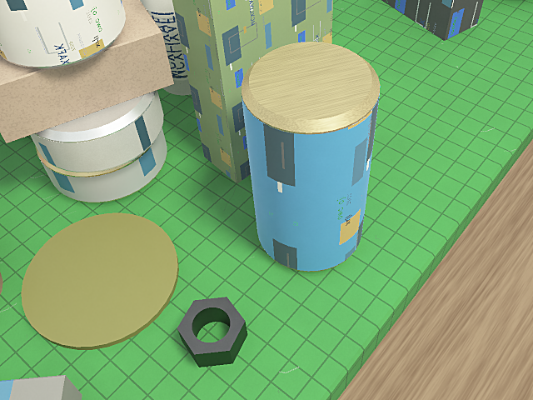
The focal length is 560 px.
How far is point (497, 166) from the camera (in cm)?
38.4
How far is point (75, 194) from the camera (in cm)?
37.4
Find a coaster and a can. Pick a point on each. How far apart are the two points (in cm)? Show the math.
Coaster: pixel (100, 281), depth ~ 33.8 cm
Can: pixel (310, 151), depth ~ 25.5 cm
Difference across the image ~ 14.0 cm
Depth difference = 33.8 - 25.5 = 8.3 cm
Total distance = sqrt(difference across the image**2 + depth difference**2) = sqrt(14.0**2 + 8.3**2) = 16.3 cm
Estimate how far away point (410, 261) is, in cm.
33.9
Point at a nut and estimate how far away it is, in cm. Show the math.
Position in the image: (205, 317)
Edge pixels: (209, 298), (216, 365)
Size in the image = sqrt((216 - 209)**2 + (365 - 298)**2) = 67 px
Real size ~ 3.6 cm
Depth = focal length * real size / size in the image = 560 * 3.6 / 67 = 30.1 cm
